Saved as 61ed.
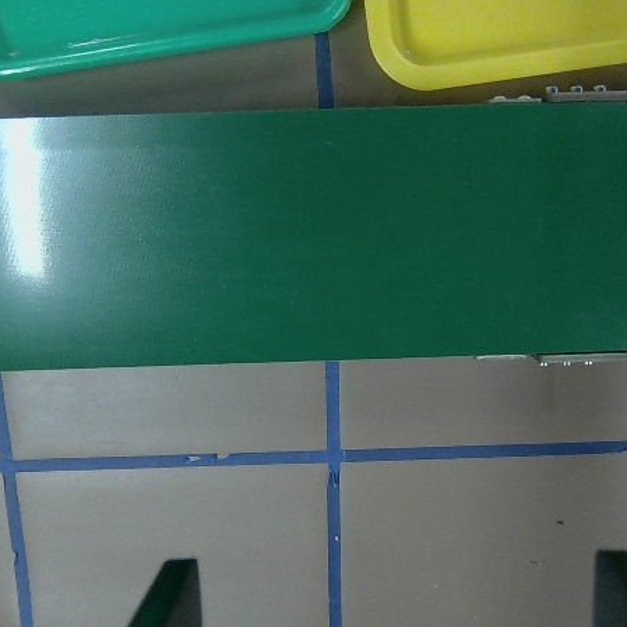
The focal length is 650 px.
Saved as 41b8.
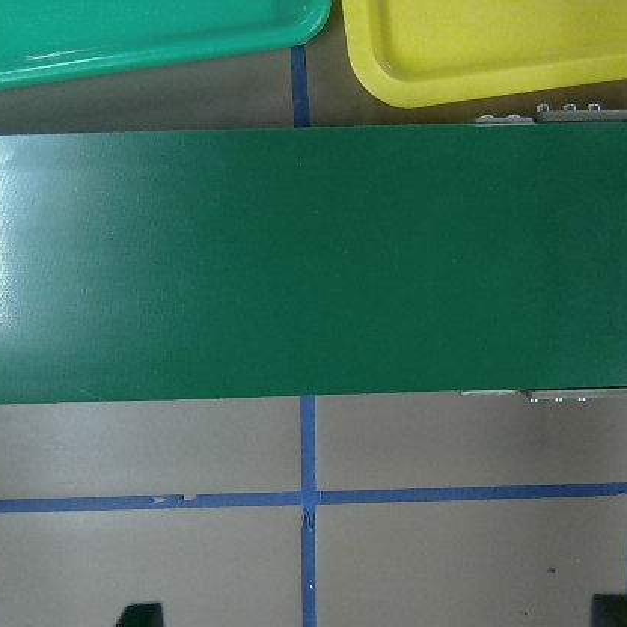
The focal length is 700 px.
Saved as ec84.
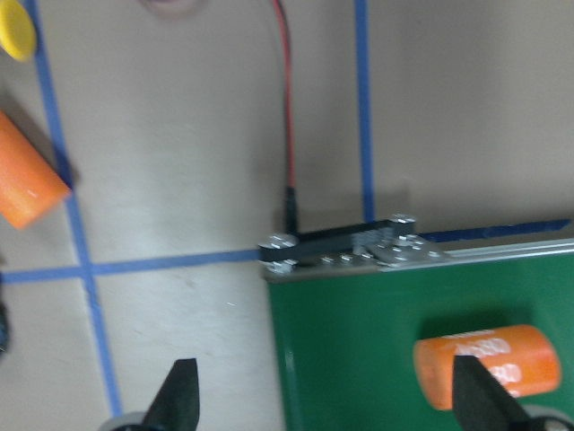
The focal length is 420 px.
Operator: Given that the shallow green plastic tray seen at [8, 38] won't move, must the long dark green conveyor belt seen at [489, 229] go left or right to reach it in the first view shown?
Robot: left
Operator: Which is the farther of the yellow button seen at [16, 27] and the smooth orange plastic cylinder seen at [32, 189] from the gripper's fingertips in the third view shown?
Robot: yellow button
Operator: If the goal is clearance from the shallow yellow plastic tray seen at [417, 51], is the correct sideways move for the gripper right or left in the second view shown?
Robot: left
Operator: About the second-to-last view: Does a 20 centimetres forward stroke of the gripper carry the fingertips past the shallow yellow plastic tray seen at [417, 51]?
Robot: No.
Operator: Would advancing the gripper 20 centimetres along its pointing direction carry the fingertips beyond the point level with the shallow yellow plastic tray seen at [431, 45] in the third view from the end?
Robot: No.
